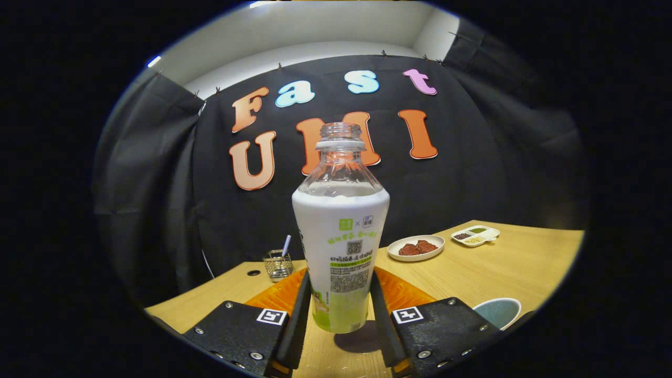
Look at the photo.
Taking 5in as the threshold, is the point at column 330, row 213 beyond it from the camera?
no
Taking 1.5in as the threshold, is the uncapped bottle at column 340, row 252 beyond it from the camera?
yes
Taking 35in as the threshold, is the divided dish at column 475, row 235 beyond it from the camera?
no
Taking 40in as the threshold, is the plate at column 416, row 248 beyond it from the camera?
no
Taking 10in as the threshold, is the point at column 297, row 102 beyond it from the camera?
yes
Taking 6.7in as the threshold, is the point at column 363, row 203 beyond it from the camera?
no
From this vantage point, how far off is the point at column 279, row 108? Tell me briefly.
28.8in.
